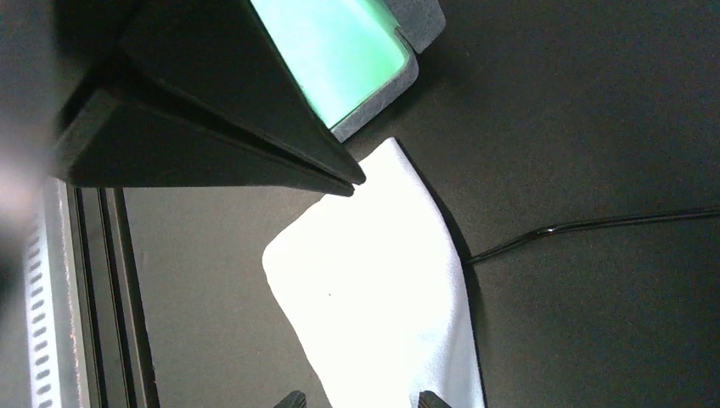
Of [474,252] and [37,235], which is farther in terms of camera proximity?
[37,235]

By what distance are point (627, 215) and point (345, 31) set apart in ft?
0.522

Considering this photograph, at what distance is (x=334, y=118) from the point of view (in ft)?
0.641

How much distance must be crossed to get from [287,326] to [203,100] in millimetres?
156

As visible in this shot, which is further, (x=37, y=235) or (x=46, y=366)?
(x=37, y=235)

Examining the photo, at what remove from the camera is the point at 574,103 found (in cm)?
14.9

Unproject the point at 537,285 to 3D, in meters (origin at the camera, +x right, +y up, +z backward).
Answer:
(0.073, -0.032, -0.146)

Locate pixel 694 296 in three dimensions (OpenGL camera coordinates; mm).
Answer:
(117, -31, -125)

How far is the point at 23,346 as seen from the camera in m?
0.295

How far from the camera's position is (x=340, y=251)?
0.185 meters

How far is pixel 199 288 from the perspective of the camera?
0.225 metres

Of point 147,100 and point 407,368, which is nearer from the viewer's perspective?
point 147,100

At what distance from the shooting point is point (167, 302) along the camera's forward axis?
0.235m

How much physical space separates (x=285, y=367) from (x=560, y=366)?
0.421 feet

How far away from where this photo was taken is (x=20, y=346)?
297mm

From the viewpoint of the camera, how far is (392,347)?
0.166m

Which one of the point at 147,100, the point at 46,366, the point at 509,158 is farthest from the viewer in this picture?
the point at 46,366

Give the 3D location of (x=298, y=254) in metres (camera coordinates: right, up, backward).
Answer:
(-0.030, -0.026, -0.195)

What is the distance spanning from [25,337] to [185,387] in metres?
0.184

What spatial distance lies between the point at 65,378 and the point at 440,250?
11.44 inches

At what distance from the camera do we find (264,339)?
199mm

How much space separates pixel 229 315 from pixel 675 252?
209 mm

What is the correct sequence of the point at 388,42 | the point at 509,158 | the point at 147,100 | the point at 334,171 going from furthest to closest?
the point at 388,42
the point at 509,158
the point at 334,171
the point at 147,100
